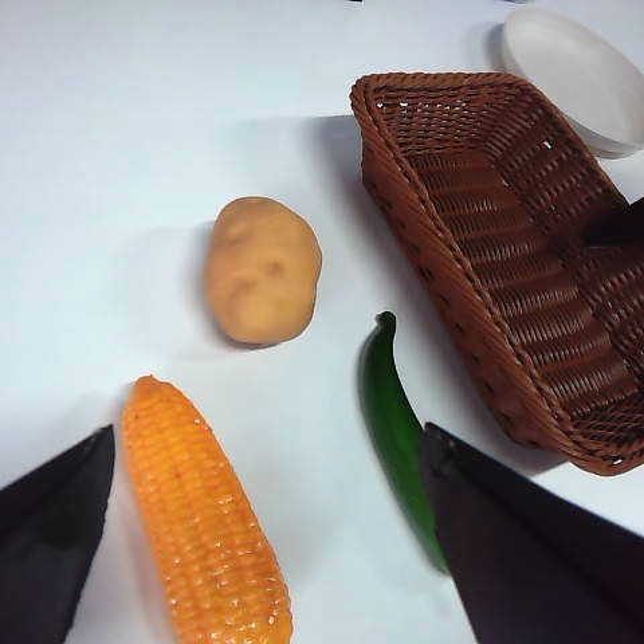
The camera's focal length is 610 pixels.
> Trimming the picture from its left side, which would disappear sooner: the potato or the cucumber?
The potato
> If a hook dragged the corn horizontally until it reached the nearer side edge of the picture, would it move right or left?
Left
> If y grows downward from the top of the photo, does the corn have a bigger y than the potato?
Yes
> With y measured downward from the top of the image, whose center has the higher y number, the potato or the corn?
The corn
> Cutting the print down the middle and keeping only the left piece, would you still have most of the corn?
Yes
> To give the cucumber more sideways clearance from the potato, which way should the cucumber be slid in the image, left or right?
Right
